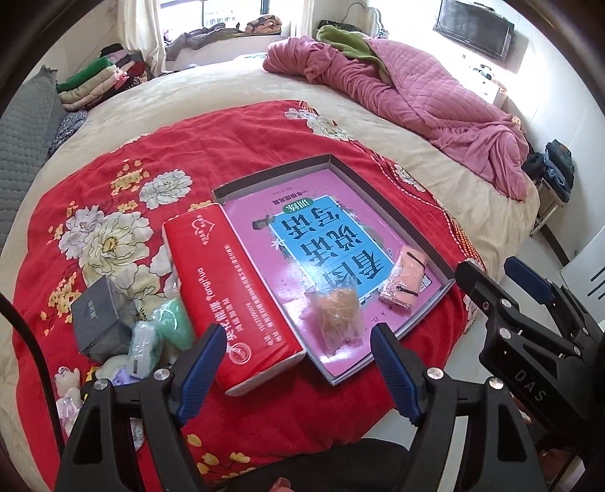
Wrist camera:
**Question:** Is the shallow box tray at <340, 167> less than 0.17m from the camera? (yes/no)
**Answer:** No

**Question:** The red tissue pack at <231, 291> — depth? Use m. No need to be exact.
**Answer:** 0.18m

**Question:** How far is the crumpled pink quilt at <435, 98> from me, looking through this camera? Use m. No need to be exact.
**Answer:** 0.52m

